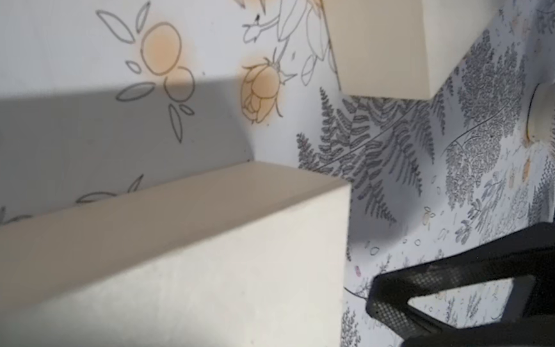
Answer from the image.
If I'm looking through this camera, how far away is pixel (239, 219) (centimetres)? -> 9.0 centimetres, roughly.
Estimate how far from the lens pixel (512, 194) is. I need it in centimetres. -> I'd estimate 41.0 centimetres.
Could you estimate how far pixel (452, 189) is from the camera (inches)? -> Roughly 11.4 inches.
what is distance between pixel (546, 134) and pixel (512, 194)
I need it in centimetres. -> About 5.5 centimetres, straight-line.
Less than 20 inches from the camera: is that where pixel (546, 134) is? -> Yes.
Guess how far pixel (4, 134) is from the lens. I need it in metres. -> 0.082 metres or so.
